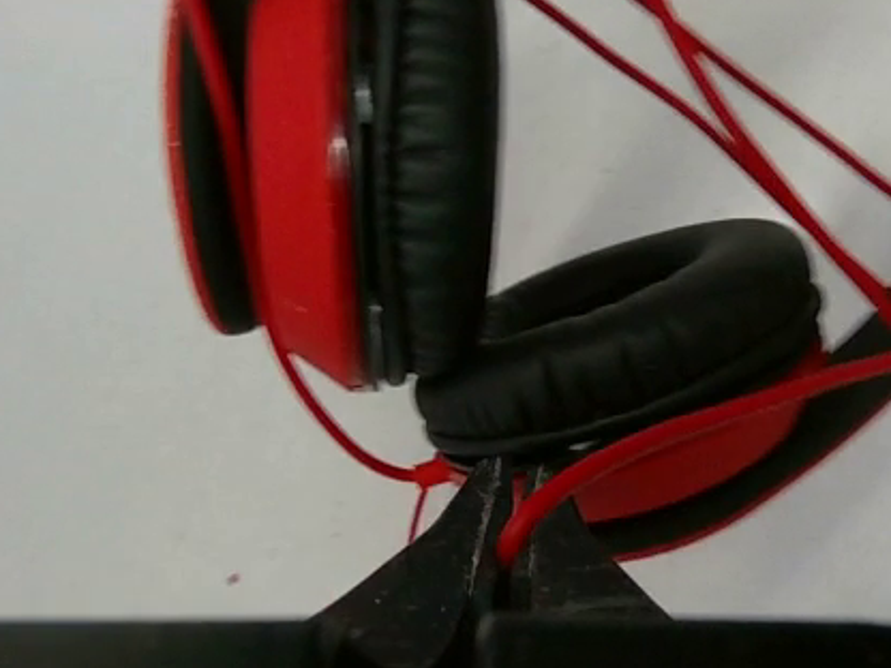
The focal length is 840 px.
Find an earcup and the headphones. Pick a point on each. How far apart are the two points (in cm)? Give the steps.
Earcup: at (639, 332), depth ≈ 14.7 cm
Headphones: at (363, 50), depth ≈ 13.3 cm
Gap in the image plane ≈ 6.3 cm
Depth gap = 14.7 - 13.3 = 1.4 cm
Straight-line distance = √(gap in the image plane² + depth gap²) = √(6.3² + 1.4²) = 6.5 cm
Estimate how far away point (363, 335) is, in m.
0.146
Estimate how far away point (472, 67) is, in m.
0.133
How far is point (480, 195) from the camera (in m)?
0.136
